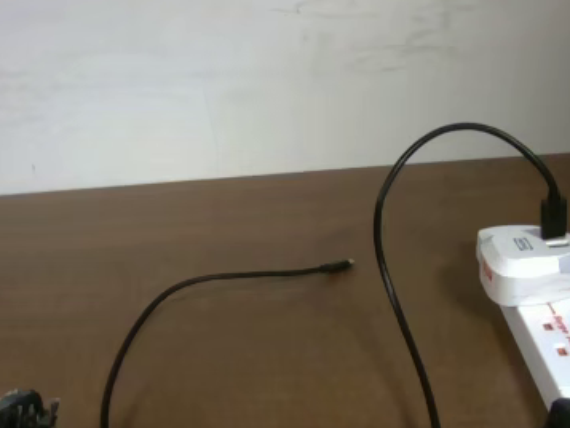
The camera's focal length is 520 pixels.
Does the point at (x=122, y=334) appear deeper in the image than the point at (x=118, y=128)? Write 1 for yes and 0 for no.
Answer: 0
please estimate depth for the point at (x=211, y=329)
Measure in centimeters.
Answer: Depth: 38.8 centimeters.
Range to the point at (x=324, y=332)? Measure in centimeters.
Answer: It's 37.0 centimeters away.
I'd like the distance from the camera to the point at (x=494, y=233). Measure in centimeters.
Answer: About 35.6 centimeters.
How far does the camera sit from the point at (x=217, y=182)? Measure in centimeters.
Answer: It's about 63.2 centimeters away.
